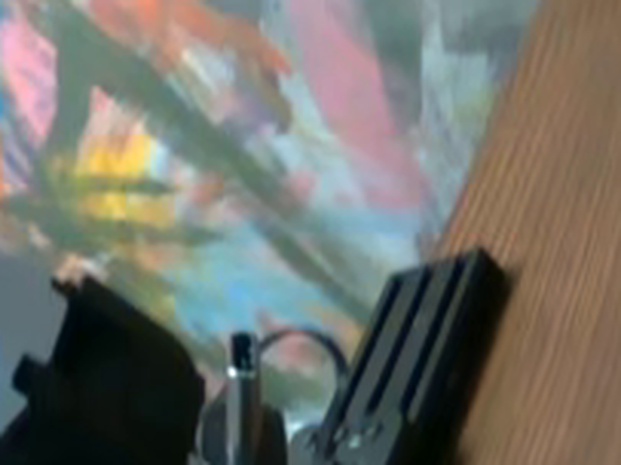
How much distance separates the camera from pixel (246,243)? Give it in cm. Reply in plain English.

Estimated at 119.2 cm.

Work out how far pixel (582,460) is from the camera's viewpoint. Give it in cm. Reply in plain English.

Roughly 36.5 cm from the viewpoint.

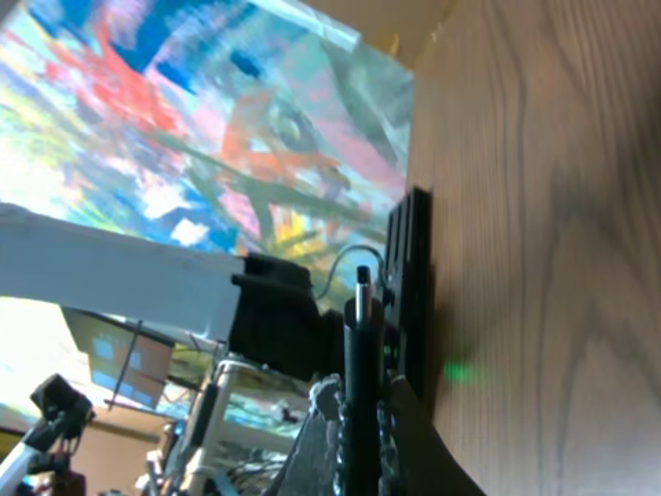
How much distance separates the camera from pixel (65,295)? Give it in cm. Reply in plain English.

Estimated at 31.7 cm.

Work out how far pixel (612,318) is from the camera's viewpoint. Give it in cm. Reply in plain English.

Roughly 22.5 cm from the viewpoint.

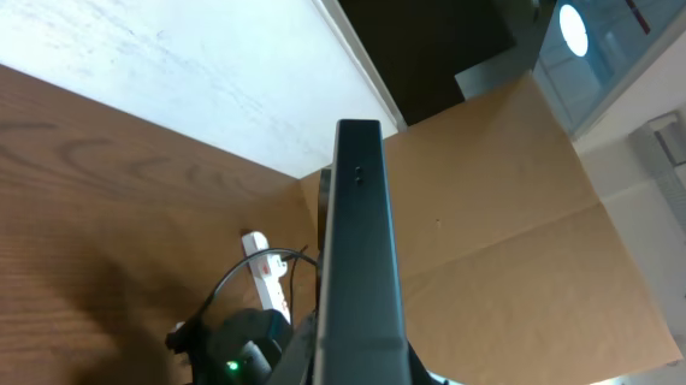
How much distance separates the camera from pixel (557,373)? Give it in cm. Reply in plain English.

Estimated at 96.8 cm.

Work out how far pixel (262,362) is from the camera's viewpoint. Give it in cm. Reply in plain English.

Roughly 34.6 cm from the viewpoint.

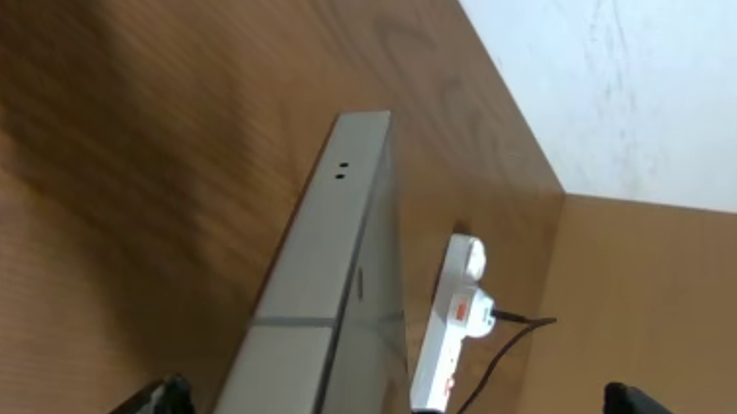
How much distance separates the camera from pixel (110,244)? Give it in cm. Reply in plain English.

Estimated at 34.2 cm.

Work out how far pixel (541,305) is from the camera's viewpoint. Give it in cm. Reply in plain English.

Roughly 106.8 cm from the viewpoint.

